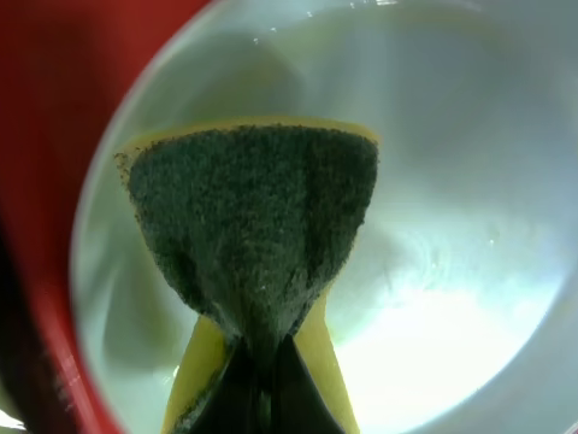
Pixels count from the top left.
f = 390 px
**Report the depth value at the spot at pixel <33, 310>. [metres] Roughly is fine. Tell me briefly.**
I'd say 0.11 m.

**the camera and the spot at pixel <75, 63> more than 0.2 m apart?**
No

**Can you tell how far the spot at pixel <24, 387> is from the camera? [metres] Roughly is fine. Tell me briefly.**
Somewhere near 0.12 m.

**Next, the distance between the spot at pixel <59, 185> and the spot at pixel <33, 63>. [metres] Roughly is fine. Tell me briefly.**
Close to 0.03 m.

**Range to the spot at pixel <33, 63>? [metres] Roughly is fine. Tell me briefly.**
About 0.10 m.

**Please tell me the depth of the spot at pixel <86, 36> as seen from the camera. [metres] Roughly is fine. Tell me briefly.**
Maybe 0.10 m.

